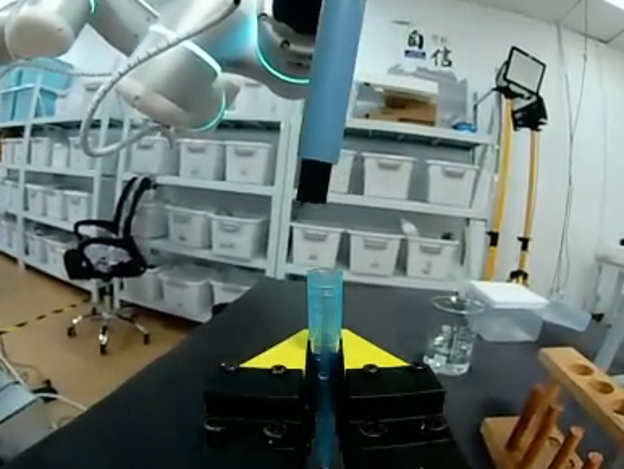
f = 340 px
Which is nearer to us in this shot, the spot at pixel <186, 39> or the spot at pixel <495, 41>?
the spot at pixel <186, 39>
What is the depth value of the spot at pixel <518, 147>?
2.1 m
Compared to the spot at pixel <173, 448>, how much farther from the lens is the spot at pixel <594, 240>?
1.8 m
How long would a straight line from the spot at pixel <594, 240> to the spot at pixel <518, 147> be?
1.0 m
